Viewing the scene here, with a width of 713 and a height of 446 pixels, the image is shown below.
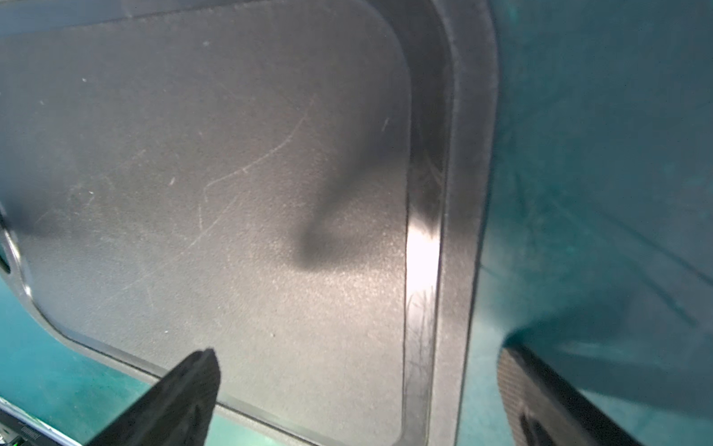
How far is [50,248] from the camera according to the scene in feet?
0.555

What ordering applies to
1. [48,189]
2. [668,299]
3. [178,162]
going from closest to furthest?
[668,299] → [178,162] → [48,189]

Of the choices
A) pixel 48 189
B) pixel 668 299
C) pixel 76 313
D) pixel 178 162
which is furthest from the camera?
pixel 76 313

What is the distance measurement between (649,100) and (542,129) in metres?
0.019

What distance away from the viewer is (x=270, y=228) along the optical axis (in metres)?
0.109

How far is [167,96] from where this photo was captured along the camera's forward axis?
0.329 feet

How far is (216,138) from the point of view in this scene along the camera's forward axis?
0.331ft

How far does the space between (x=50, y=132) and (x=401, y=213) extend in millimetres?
158

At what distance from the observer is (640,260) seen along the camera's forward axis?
0.248 ft

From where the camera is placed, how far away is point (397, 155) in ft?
0.273

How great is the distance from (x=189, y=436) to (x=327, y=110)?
95 millimetres

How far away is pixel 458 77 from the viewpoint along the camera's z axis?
0.234ft

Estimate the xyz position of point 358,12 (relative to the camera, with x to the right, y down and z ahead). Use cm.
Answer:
(0.0, -4.9, 7.3)

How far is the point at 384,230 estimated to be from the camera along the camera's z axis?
94 millimetres

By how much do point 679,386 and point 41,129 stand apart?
9.68 inches

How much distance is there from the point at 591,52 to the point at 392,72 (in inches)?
1.65

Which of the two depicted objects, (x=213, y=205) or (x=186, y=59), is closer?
(x=186, y=59)

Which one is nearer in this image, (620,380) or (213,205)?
(620,380)

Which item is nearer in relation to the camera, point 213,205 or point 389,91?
point 389,91

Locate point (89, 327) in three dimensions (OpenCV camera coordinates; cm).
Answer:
(-17.1, 6.2, 19.1)

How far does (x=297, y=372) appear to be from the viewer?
13.6 cm

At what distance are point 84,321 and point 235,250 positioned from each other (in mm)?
153

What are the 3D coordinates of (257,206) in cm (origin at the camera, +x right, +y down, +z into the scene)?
(-3.5, -0.6, 10.7)
